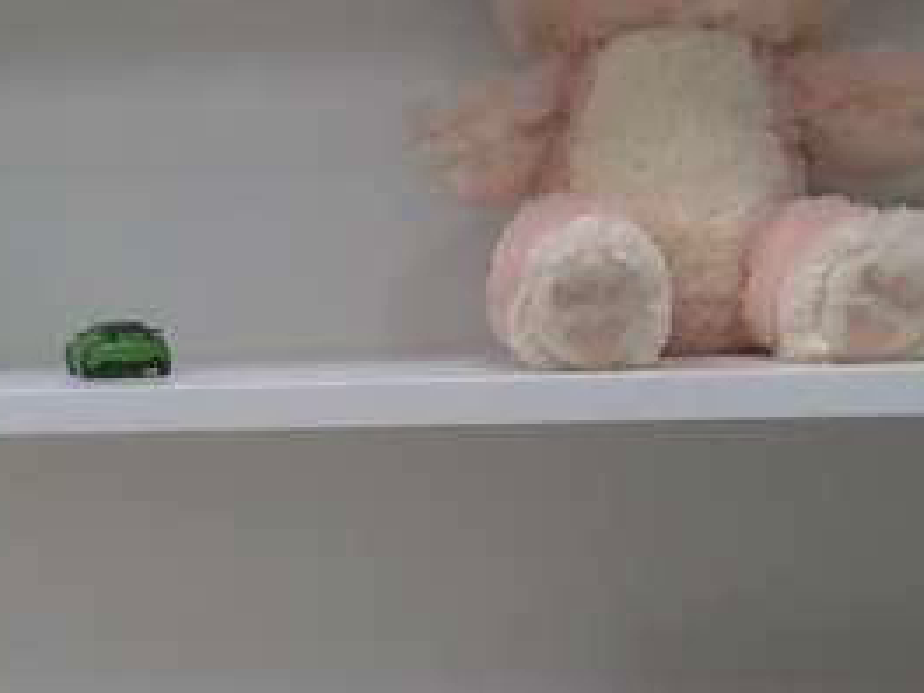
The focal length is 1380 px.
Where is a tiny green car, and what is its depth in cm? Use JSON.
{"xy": [106, 348], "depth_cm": 60.2}
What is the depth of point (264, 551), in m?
0.80
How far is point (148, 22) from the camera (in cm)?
76.2
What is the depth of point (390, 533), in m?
0.78
